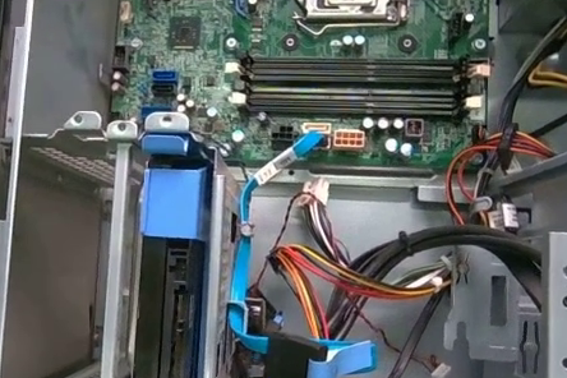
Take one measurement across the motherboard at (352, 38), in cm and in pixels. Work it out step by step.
Actual span ≈ 24.6 cm
Opposite edges: (118, 38), (489, 38)
Span in the image = 489 − 118 = 371 px
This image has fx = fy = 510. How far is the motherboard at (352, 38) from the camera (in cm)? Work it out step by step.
Distance from the camera = focal length × actual span ÷ span in the image = 510 × 24.6 ÷ 371 = 33.8 cm
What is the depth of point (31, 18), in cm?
19.8
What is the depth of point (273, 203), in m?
0.341
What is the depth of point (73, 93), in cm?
29.7
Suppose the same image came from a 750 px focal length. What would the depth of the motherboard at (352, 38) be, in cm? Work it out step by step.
Distance from the camera = focal length × actual span ÷ span in the image = 750 × 24.6 ÷ 371 = 49.7 cm
